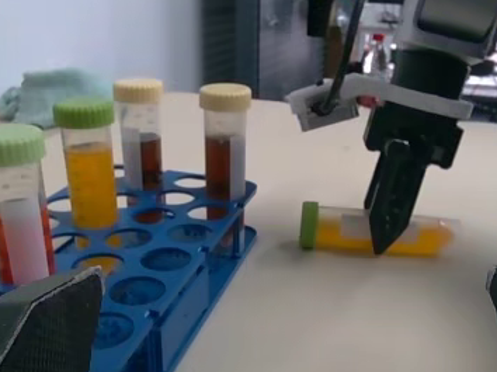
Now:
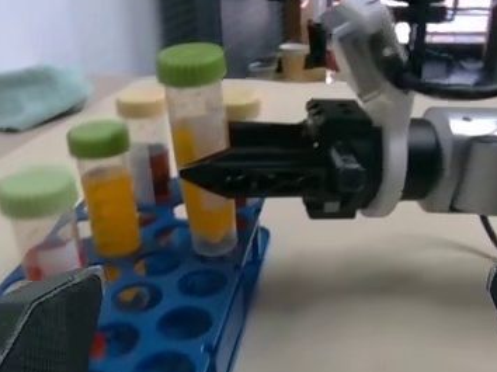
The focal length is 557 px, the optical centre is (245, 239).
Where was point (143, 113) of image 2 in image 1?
[138, 98]
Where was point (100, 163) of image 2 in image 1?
[84, 136]
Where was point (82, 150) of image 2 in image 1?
[65, 120]
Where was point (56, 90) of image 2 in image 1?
[83, 92]
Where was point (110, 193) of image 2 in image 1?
[89, 164]
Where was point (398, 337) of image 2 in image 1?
[362, 337]
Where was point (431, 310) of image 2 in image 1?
[403, 316]
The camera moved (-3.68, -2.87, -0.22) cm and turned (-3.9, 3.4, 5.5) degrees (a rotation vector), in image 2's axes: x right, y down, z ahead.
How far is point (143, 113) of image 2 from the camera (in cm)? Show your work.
Match in image 1: (138, 98)
Lens distortion: small
Without the rotation = (138, 98) rotated by (3.9, -3.4, -5.5) degrees = (85, 68)
Disparity in x = 85 - 143 = -58 px
Pixels from centre = 85 - 245 = -160 px
Depth = (focal length * move right - pixels from centre * move ahead) / disparity = (557 * (-3.68) - (-160) * (-0.22)) / (-58) = (-2049.76 - 35.2) / (-58) = -2084.96 / (-58) = 35.9 cm
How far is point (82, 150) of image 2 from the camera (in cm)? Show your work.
Match in image 1: (65, 120)
Lens distortion: small
Without the rotation = (65, 120) rotated by (3.9, -3.4, -5.5) degrees = (12, 97)
Disparity in x = 12 - 82 = -70 px
Pixels from centre = 12 - 245 = -233 px
Depth = (focal length * move right - pixels from centre * move ahead) / disparity = (557 * (-3.68) - (-233) * (-0.22)) / (-70) = (-2049.76 - 51.26) / (-70) = -2101.02 / (-70) = 30.0 cm
